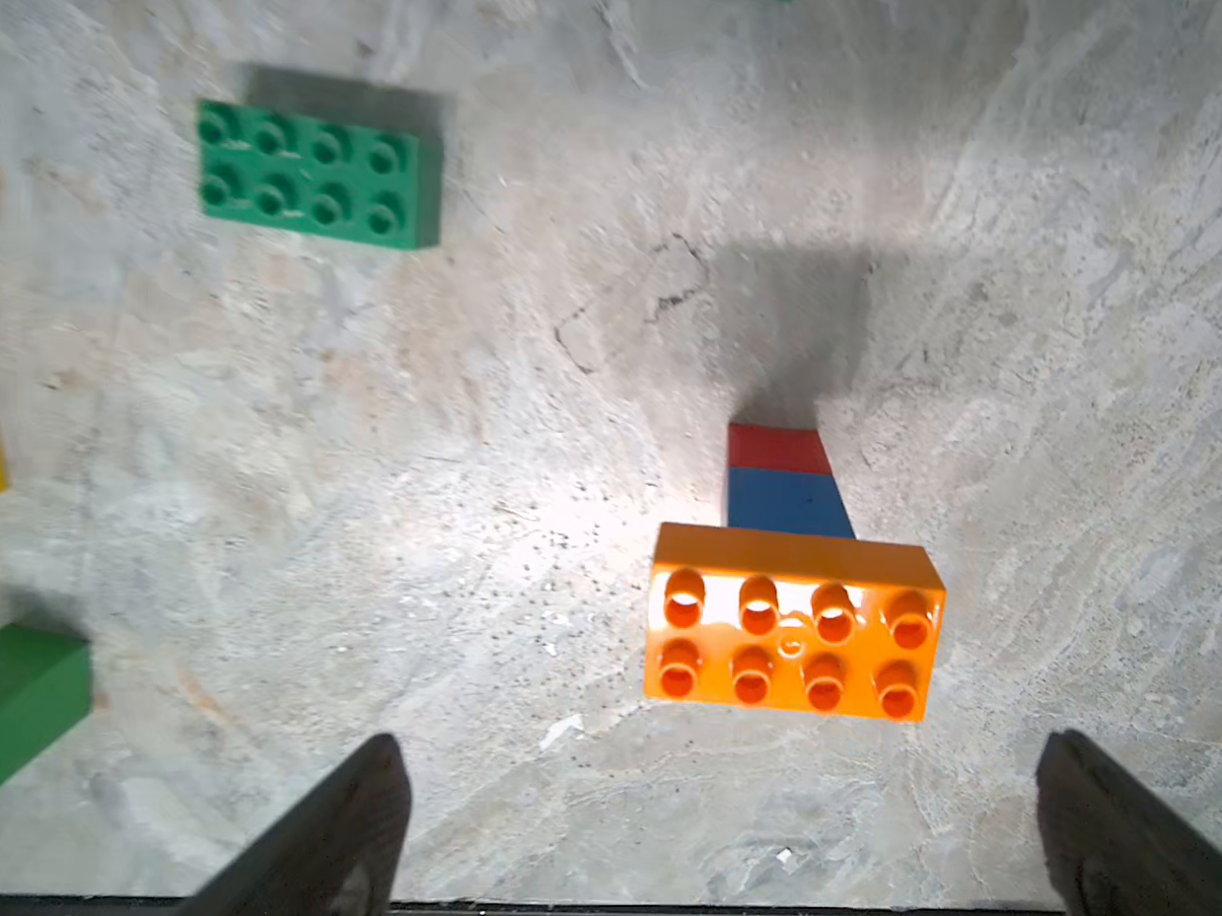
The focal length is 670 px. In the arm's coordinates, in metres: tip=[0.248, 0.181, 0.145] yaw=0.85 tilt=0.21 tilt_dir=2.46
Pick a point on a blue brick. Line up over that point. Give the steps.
Blue brick: at (777, 502)
Going straight down, the gripper lands at: (718, 589)
Offset right in the picture ≈ 0.016 m
Offset up in the picture ≈ 0.003 m
Picture right, in the arm's axes = (cos(yaw), sin(yaw)) = (cos(0.85), sin(0.85)) = (0.660, 0.751)
Picture up, in the arm's axes = (-sin(yaw), cos(yaw)) = (-0.751, 0.660)
Move = offset right × picture right + offset up × picture up = 0.016 × (0.660, 0.751) + 0.003 × (-0.751, 0.660) = (0.008, 0.014) m
Goal = tip + move = (0.248, 0.181) + (0.008, 0.014) = (0.256, 0.195) m
Distance to move = √(0.008² + 0.014²) = 0.016 m
Lined up before the move (within 0.02 m)? 0.016 < 0.02, so yes
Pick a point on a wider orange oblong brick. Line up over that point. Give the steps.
Wider orange oblong brick: at (777, 588)
Going straight down, the gripper lands at: (718, 589)
Offset right in the picture ≈ 0.013 m
Offset up in the picture ≈ 0.001 m
Picture right, in the arm's axes = (cos(yaw), sin(yaw)) = (cos(0.85), sin(0.85)) = (0.660, 0.751)
Picture up, in the arm's axes = (-sin(yaw), cos(yaw)) = (-0.751, 0.660)
Move = offset right × picture right + offset up × picture up = 0.013 × (0.660, 0.751) + 0.001 × (-0.751, 0.660) = (0.008, 0.010) m
Goal = tip + move = (0.248, 0.181) + (0.008, 0.010) = (0.256, 0.191) m
Distance to move = √(0.008² + 0.010²) = 0.013 m
Lined up before the move (within 0.02 m)? 0.013 < 0.02, so yes
